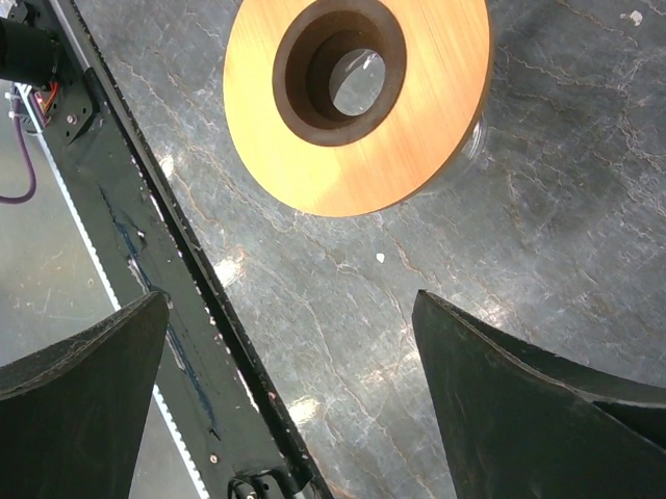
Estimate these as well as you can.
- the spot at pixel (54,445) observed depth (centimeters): 7.6
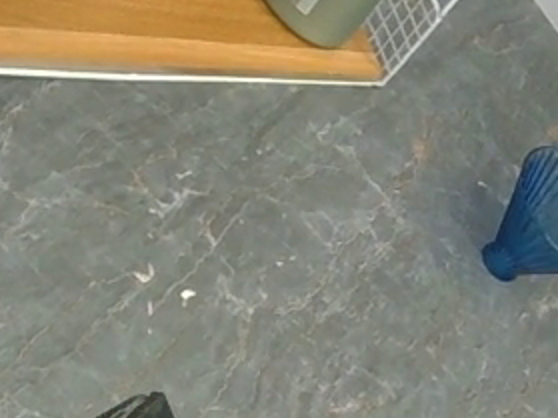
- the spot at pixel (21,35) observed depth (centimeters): 49.5
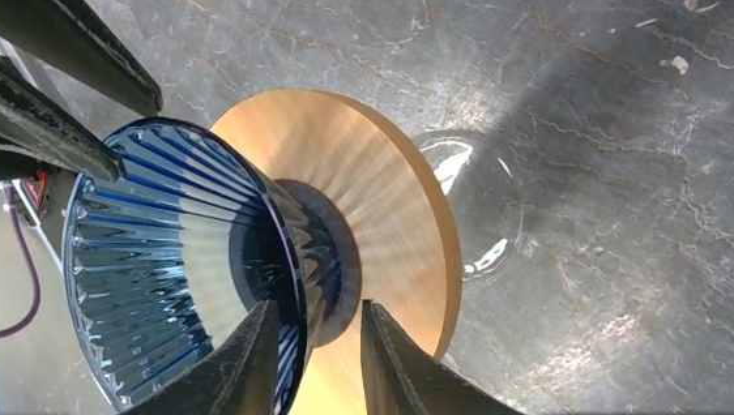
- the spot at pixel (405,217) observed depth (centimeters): 16.9
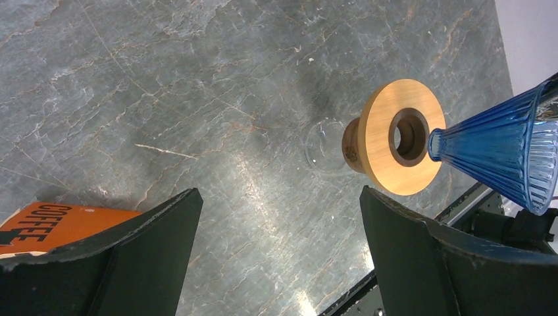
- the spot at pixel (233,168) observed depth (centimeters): 36.0
